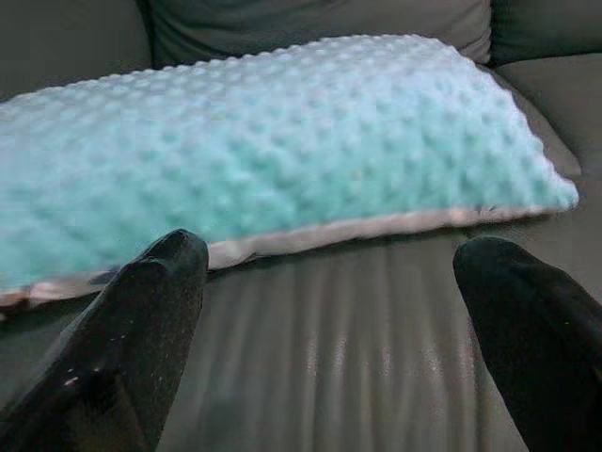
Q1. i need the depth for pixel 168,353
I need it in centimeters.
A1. 7.5 centimeters

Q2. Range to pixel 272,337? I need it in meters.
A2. 0.234 meters

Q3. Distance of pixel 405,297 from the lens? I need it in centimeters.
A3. 23.9 centimeters

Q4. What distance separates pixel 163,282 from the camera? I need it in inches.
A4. 2.8 inches

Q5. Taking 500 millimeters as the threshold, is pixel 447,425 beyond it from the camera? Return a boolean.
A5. false

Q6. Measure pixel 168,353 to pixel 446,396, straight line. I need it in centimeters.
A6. 18.3 centimeters

